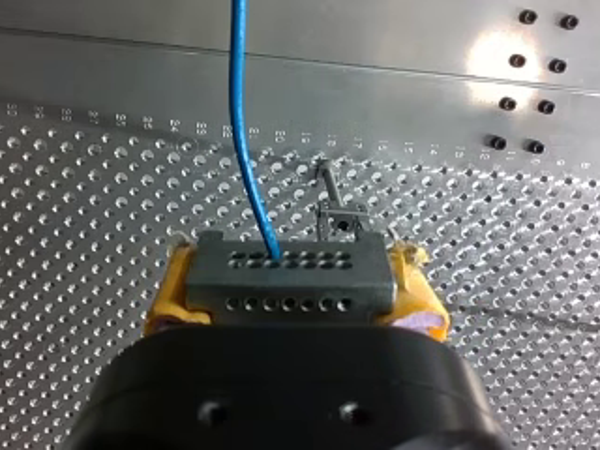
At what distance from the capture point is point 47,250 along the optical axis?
0.456 m

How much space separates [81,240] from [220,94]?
0.166 meters

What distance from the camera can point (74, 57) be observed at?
1.324 feet

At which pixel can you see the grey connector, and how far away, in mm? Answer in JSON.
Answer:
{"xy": [285, 276], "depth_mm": 119}

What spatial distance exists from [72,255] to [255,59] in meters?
0.219

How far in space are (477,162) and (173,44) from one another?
24.6cm

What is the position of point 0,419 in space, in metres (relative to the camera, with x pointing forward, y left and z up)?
(0.514, 0.277, -0.180)

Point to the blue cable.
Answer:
[239,120]

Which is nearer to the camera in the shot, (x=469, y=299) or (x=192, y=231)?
(x=192, y=231)

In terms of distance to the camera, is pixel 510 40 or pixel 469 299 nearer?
pixel 510 40

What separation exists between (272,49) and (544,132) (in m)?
0.216

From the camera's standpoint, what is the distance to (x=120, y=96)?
1.360 feet

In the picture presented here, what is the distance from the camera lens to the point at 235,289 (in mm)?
117

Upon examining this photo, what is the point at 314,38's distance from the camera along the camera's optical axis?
0.405 meters

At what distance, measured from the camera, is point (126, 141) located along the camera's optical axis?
1.399 ft

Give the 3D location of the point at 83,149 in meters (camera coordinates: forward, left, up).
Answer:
(0.427, 0.165, 0.058)

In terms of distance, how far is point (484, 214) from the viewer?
0.459 meters

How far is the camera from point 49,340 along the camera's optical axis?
1.596 ft

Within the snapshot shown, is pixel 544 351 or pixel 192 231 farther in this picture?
pixel 544 351
